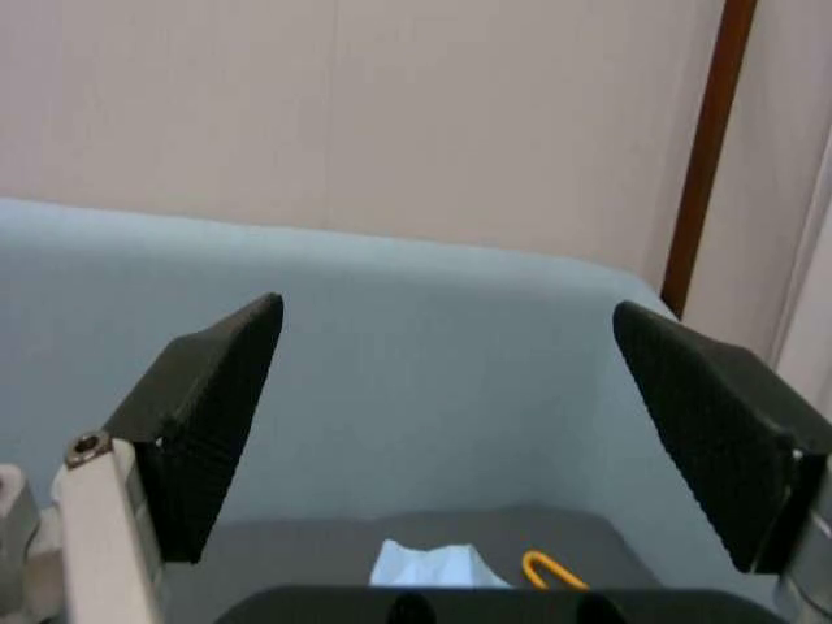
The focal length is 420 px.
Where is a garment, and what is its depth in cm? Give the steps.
Pixel: (434, 566)
Opposite edges: (375, 563), (488, 564)
Span in the image = sqrt((488 - 375)^2 + (564 - 563)^2) = 113 px
Actual span ≈ 16.4 cm
Depth = focal length * actual span / span in the image = 420 * 16.4 / 113 = 61.0 cm
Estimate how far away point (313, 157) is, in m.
0.77
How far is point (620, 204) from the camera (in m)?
0.93
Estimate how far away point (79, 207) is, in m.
0.70
